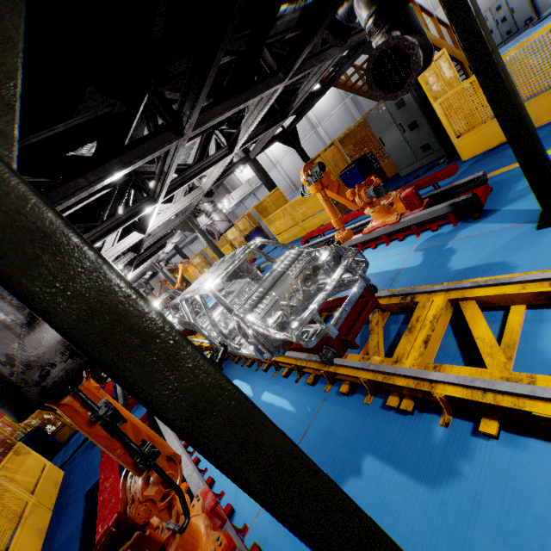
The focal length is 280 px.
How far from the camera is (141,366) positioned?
713 millimetres

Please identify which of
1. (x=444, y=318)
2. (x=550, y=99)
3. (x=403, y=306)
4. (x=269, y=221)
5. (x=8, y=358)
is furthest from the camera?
(x=269, y=221)

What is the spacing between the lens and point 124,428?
2.12 meters

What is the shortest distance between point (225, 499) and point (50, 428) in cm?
1196

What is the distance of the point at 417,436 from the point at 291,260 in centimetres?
280

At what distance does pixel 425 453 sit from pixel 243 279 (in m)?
5.37

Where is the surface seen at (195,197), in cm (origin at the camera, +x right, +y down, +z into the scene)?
(-212, -207, 732)

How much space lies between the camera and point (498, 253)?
133 inches

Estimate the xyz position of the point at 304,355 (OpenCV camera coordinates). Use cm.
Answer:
(41, 114, 396)

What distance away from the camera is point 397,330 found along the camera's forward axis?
3.50 meters

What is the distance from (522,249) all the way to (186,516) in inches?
168

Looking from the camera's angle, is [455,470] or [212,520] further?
[212,520]

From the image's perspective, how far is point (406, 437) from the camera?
2.38 metres

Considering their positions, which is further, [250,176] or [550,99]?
[250,176]

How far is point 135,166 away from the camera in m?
2.89

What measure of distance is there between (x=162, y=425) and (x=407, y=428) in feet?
14.2

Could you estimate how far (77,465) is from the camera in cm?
765

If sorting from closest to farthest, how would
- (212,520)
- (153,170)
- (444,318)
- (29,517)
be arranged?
1. (212,520)
2. (444,318)
3. (153,170)
4. (29,517)

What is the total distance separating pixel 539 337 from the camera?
231cm

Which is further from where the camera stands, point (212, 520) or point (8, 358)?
point (212, 520)

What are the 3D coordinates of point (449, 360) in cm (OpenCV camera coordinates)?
(170, 83, 269)

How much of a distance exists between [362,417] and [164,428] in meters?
3.72

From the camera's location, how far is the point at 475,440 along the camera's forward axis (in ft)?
6.70
